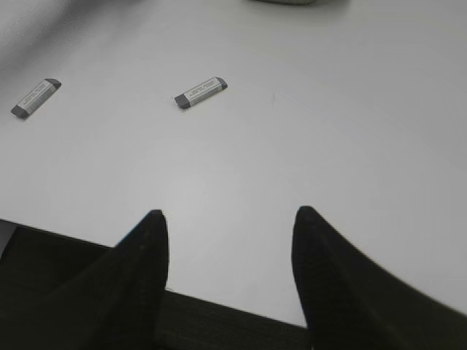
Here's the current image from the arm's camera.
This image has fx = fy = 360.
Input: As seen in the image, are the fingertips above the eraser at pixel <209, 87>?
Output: no
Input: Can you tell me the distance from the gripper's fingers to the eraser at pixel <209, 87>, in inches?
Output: 12.4
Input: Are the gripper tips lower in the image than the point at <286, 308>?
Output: no
